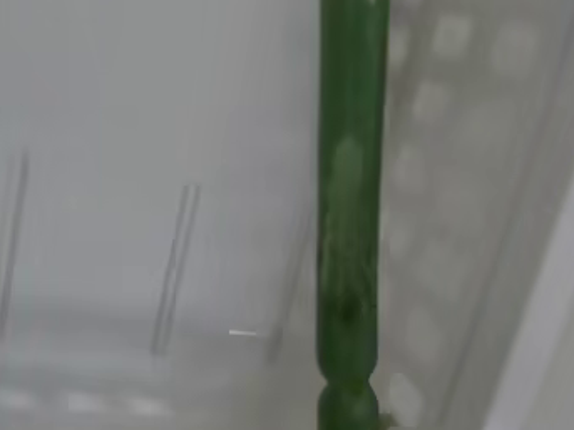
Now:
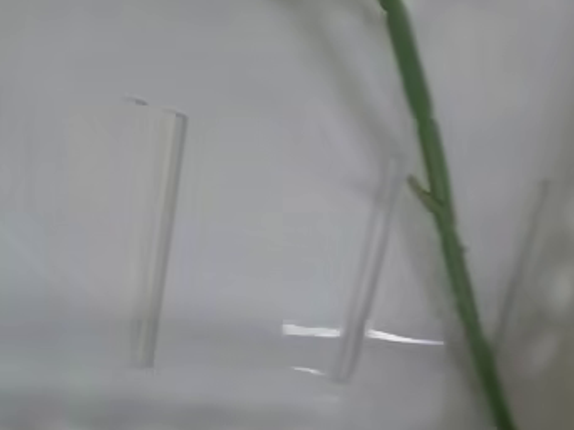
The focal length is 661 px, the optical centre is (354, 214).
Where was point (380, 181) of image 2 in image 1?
[180, 201]
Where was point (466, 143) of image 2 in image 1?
[246, 174]
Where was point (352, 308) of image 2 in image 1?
[163, 296]
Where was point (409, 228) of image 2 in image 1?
[205, 236]
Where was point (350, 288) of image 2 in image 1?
[161, 281]
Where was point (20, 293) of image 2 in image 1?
out of view
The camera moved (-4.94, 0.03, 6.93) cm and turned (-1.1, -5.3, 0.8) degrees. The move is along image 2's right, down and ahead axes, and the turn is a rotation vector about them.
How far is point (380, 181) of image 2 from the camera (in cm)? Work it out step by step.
Same point in image 1: (180, 201)
Lens distortion: small
With the camera's turn undone = (180, 201) rotated by (1.1, 5.3, -0.8) degrees = (244, 191)
Disparity in x = 244 - 380 = -136 px
Pixels from centre = 244 - 354 = -110 px
Depth = (focal length · move right - pixels from centre · move ahead) / disparity = (661 · (-4.94) - (-110) · 6.93) / (-136) = (-3265.34 - (-762.3)) / (-136) = -2503.04 / (-136) = 18.4 cm
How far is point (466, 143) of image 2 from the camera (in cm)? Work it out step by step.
Same point in image 1: (246, 174)
Lens distortion: small
With the camera's turn undone = (246, 174) rotated by (1.1, 5.3, -0.8) degrees = (307, 163)
Disparity in x = 307 - 466 = -159 px
Pixels from centre = 307 - 354 = -47 px
Depth = (focal length · move right - pixels from centre · move ahead) / disparity = (661 · (-4.94) - (-47) · 6.93) / (-159) = (-3265.34 - (-325.71)) / (-159) = -2939.63 / (-159) = 18.5 cm
